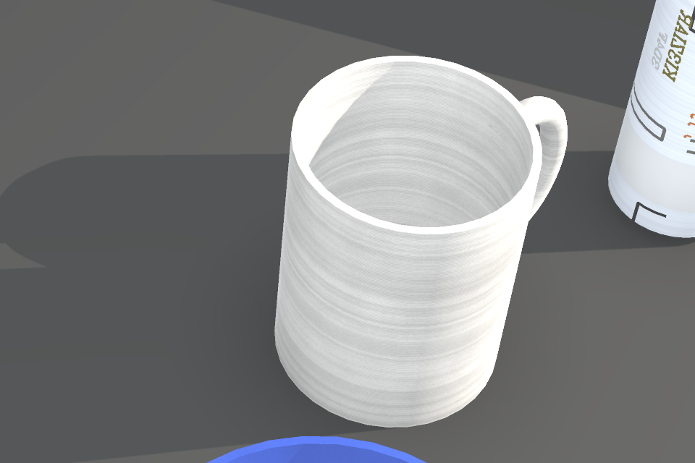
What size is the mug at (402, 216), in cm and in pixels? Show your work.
True size ≈ 13.1 cm
Opposite edges: (337, 415), (453, 63)
Size in the image = √((453 - 337)² + (415 - 63)²) = 371 px
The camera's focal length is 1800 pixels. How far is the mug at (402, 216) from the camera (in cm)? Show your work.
Distance from the camera = focal length × true size / size in the image = 1800 × 13.1 / 371 = 63.6 cm
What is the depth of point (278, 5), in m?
0.788
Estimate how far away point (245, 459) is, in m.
0.576
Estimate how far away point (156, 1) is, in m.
0.783
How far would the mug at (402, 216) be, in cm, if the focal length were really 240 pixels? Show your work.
Distance from the camera = focal length × true size / size in the image = 240 × 13.1 / 371 = 8.5 cm
